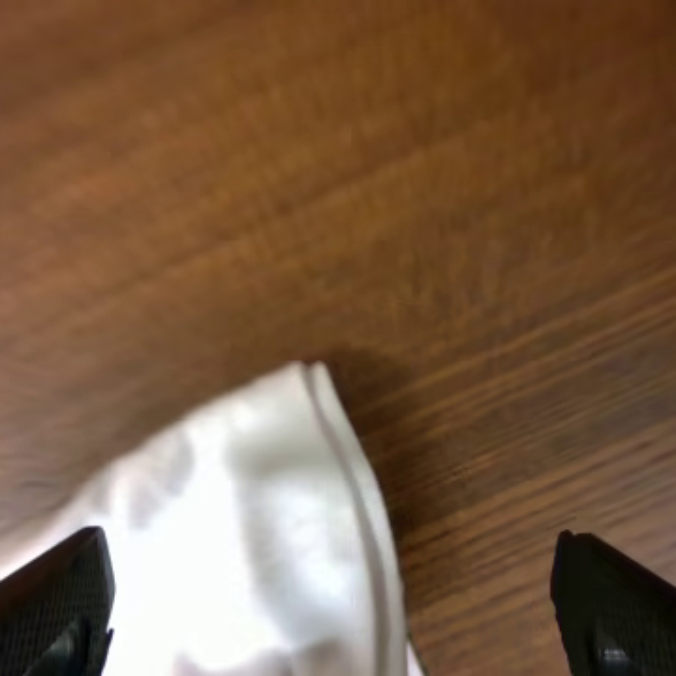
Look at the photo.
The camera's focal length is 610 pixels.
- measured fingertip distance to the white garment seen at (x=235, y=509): 37 mm
